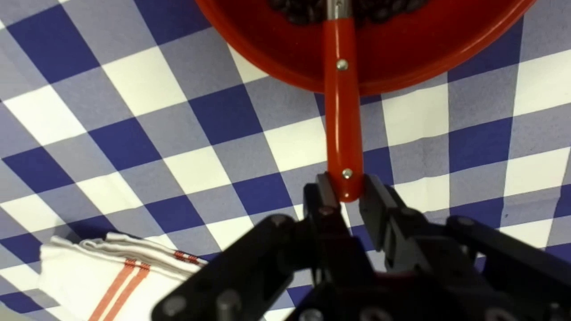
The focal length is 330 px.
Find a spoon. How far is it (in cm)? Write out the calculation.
Pixel: (343, 100)
Opposite edges: (324, 101), (359, 100)
Apparent span = √((359 - 324)² + (101 - 100)²) = 35 px
Real span ≈ 1.7 cm
Distance = focal length × real span / apparent span = 330 × 1.7 / 35 = 16.0 cm
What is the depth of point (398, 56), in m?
0.173
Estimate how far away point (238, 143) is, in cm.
25.2
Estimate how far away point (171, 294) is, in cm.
8.5
